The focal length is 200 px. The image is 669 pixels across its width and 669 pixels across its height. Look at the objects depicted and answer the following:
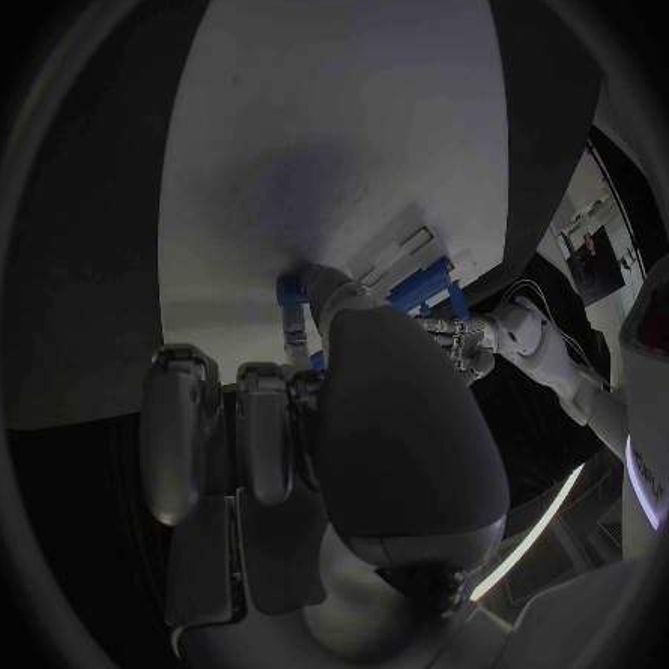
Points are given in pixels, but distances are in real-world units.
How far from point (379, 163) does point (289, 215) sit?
4.5 cm

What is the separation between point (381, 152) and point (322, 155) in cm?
2.6

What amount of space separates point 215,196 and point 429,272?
5.52 inches

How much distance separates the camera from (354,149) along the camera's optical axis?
0.225 ft

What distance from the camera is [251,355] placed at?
0.203 meters

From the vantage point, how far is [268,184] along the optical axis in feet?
0.227

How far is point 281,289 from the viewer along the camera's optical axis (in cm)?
12.3

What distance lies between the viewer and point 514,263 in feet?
1.078

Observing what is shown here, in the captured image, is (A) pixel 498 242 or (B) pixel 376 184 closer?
(B) pixel 376 184

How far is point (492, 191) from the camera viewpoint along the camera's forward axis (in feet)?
0.362

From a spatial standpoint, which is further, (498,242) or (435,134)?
(498,242)

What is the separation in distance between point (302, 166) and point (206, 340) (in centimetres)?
12.7

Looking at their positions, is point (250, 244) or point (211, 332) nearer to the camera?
point (250, 244)

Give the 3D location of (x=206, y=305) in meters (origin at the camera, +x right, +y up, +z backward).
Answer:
(-0.079, 0.015, -0.111)

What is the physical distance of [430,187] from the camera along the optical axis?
3.82 inches

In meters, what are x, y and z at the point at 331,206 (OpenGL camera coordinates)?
(-0.002, 0.050, -0.091)

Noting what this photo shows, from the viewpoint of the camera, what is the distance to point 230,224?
7.7 centimetres

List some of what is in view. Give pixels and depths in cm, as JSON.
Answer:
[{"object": "white board", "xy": [331, 119], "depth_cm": 5.6}]
